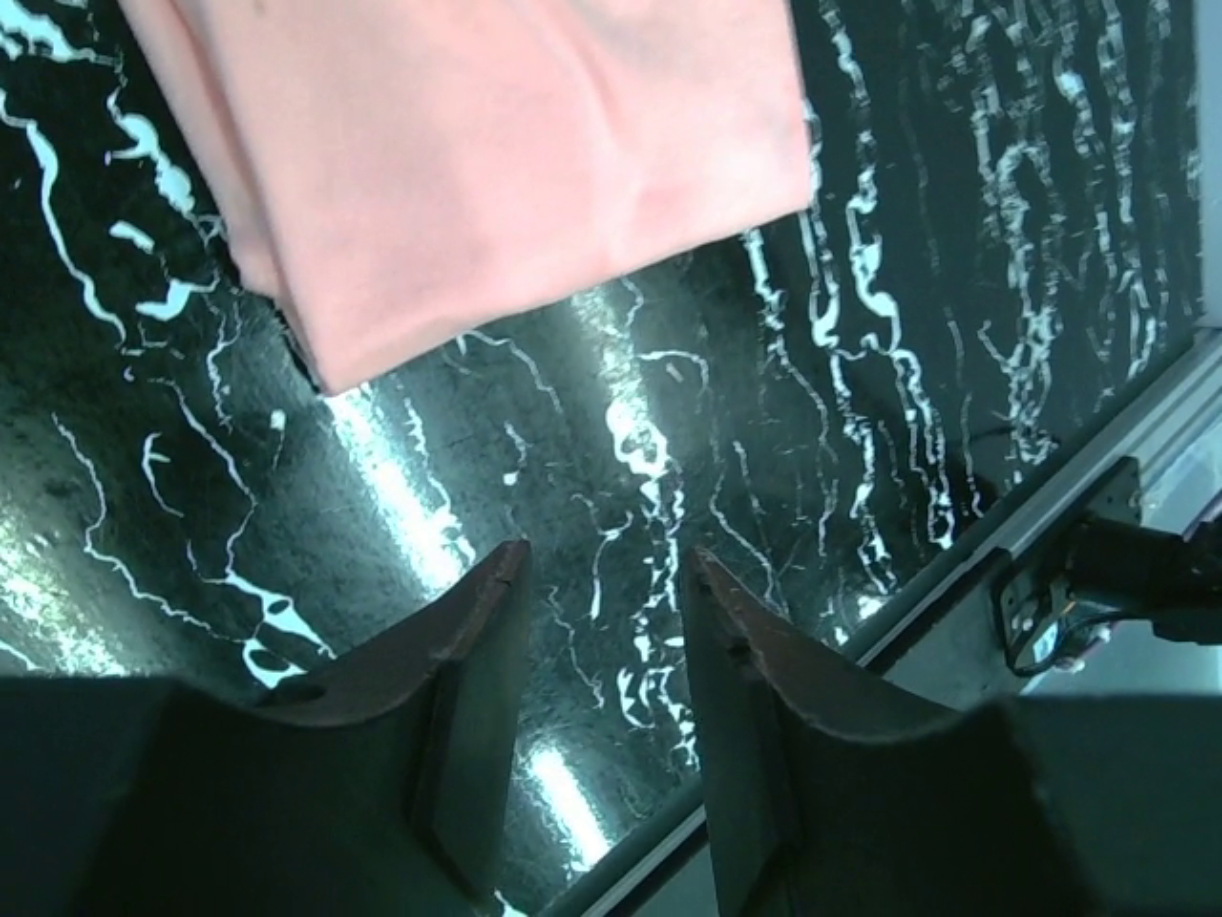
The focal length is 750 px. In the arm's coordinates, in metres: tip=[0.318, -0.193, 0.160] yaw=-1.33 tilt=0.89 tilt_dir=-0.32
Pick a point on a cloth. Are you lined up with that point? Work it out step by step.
Cloth: pixel (430, 170)
Going straight down, the gripper lands at: (384, 465)
Gap right in the image ≈ 0.009 m
Gap up in the image ≈ 0.098 m
Image right, in the arm's axes = (cos(yaw), sin(yaw)) = (cos(-1.33), sin(-1.33)) = (0.238, -0.971)
Image up, in the arm's axes = (-sin(yaw), cos(yaw)) = (0.971, 0.238)
Move = gap right · image right + gap up · image up = 0.009 · (0.238, -0.971) + 0.098 · (0.971, 0.238) = (0.097, 0.015) m
Target = tip + move = (0.318, -0.193) + (0.097, 0.015) = (0.415, -0.178) m
Length of the move = √(0.097² + 0.015²) = 0.098 m
Lined up (within 0.02 m)? 0.098 ≥ 0.02, so no
